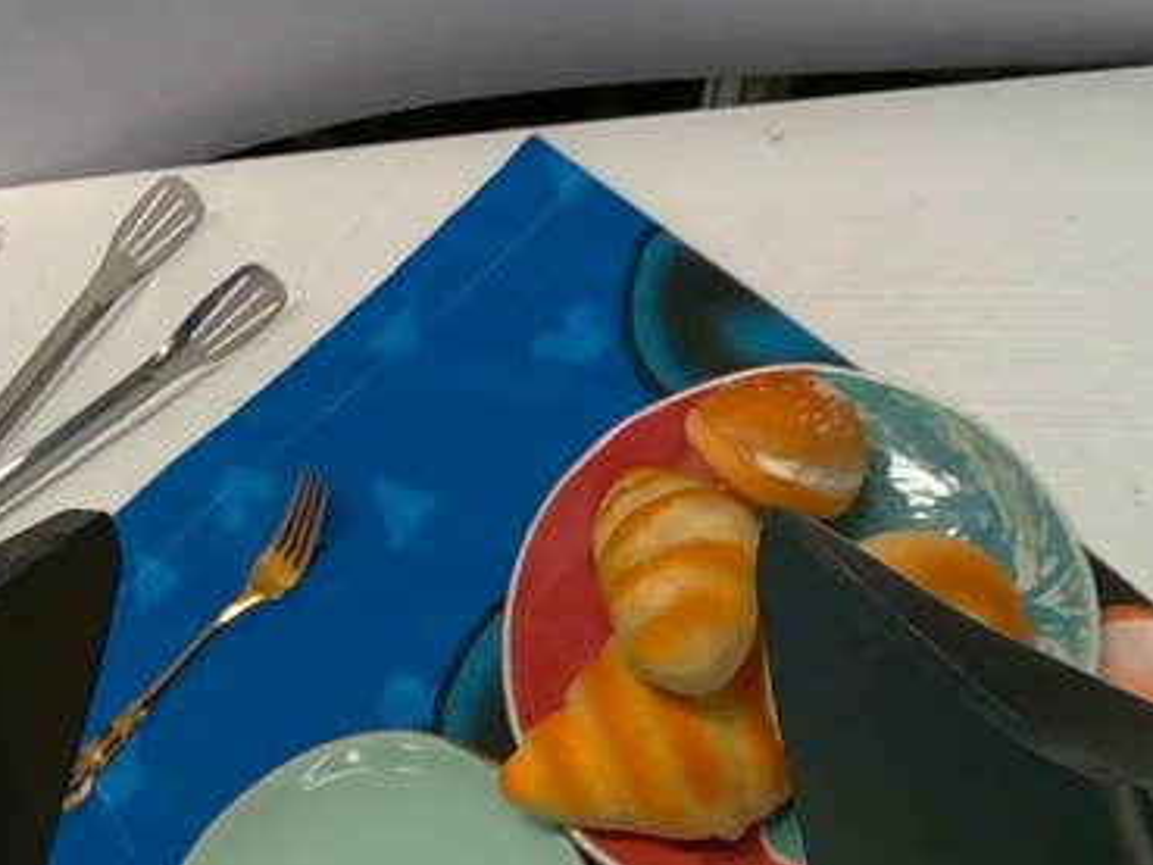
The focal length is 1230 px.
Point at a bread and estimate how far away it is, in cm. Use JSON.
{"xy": [779, 435], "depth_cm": 42.8}
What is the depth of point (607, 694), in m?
0.424
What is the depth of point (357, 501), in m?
0.578
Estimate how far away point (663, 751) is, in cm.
40.4
